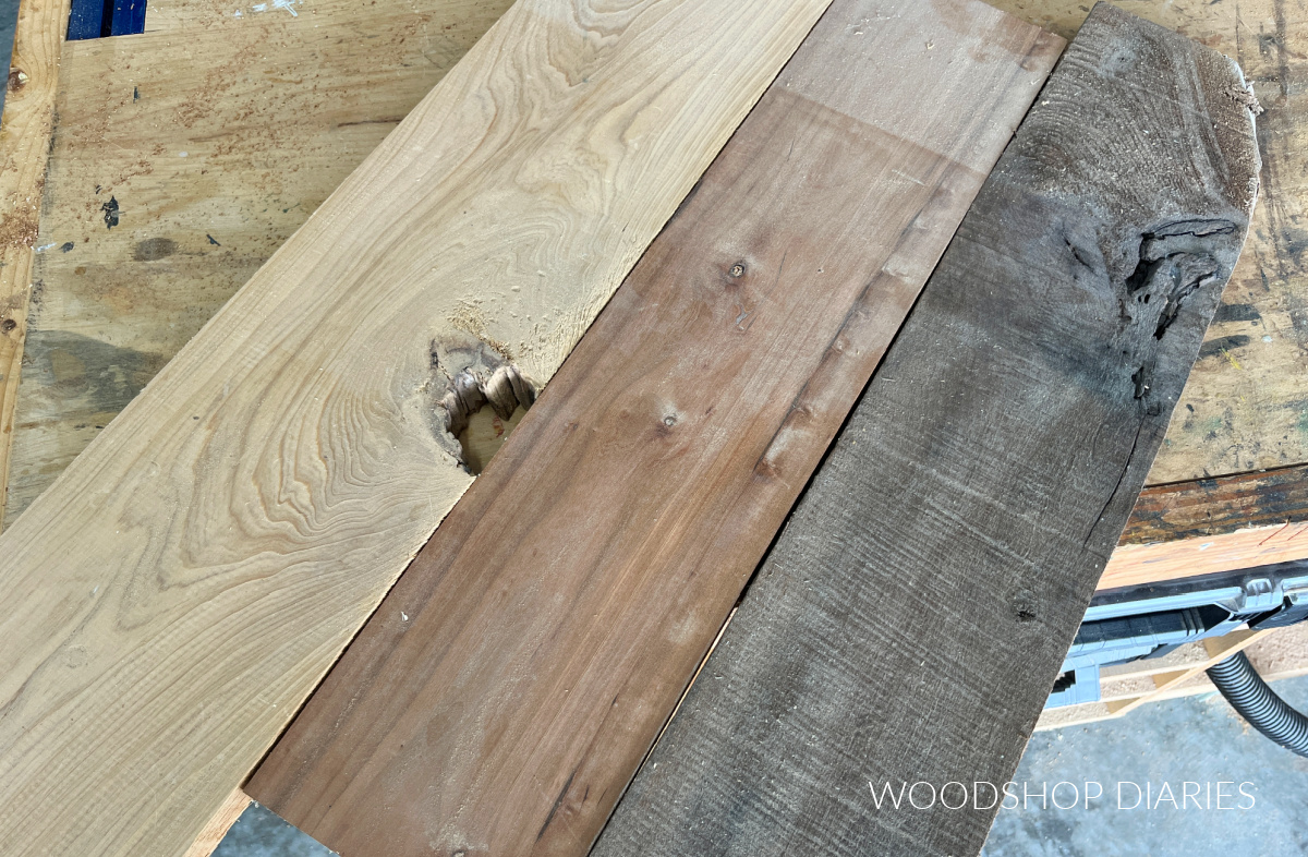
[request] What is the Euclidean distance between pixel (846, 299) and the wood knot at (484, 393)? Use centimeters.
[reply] 19.6
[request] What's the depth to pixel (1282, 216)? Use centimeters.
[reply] 62.2
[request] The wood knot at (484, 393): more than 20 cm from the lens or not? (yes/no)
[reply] yes
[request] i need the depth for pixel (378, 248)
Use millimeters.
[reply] 516
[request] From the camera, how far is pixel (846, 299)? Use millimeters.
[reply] 511
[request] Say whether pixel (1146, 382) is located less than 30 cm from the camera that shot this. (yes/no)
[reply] no
